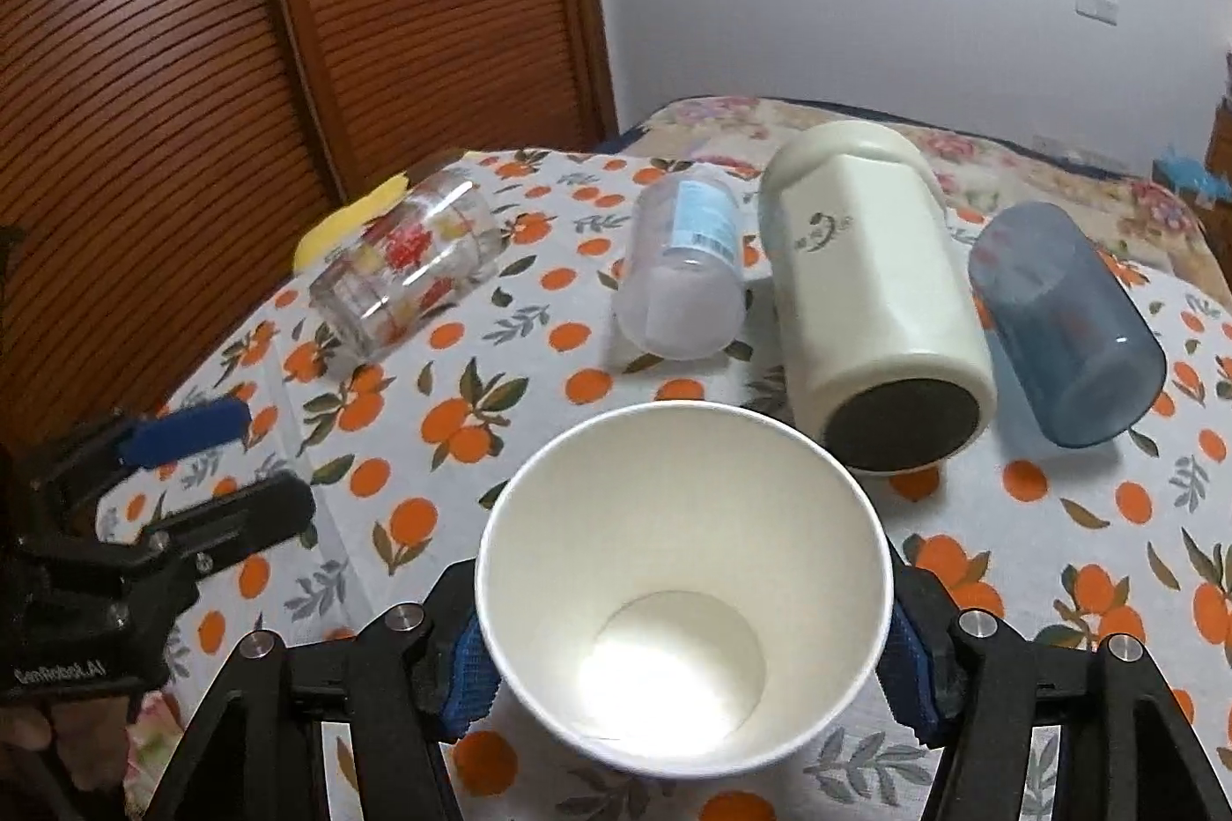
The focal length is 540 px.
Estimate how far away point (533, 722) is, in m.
0.135
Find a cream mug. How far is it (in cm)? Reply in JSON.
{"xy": [868, 298], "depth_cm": 15.8}
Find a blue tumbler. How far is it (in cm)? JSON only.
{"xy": [1062, 324], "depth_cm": 17.3}
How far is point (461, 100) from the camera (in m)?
0.875
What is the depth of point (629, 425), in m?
0.106
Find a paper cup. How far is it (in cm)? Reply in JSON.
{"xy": [682, 596], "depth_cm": 13.6}
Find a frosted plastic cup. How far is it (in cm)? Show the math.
Pixel: (682, 289)
Endpoints: (623, 262), (742, 262)
Span in pixels = 742 - 623 = 119 px
Physical span ≈ 5.0 cm
Distance from the camera = focal length × physical span / span in pixels = 540 × 5.0 / 119 = 22.7 cm
